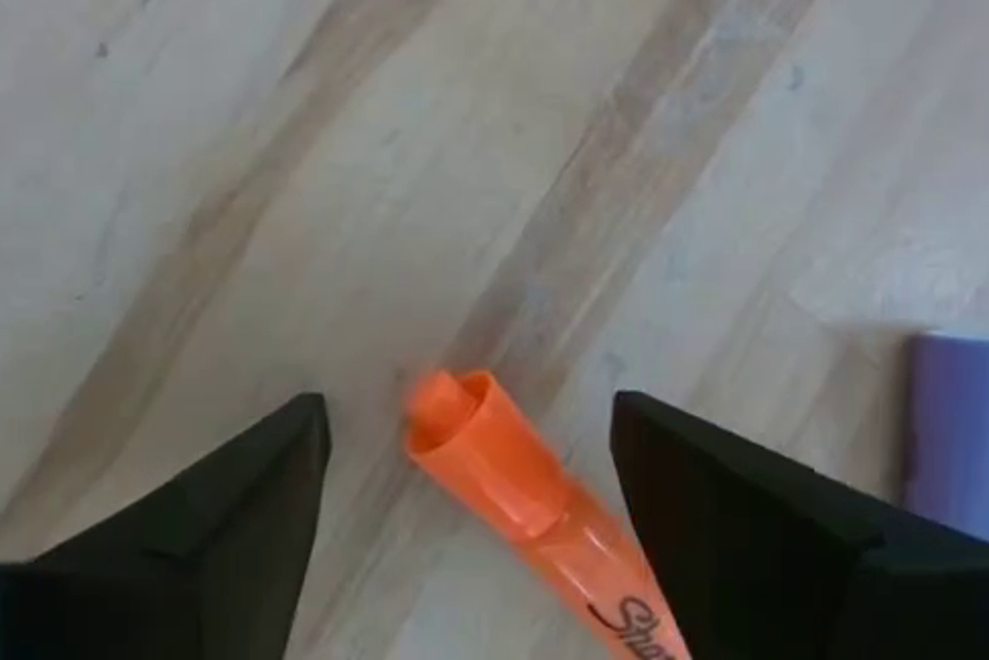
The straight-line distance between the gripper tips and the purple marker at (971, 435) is 9 cm.
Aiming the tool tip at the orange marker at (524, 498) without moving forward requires 1 cm right and 1 cm down.
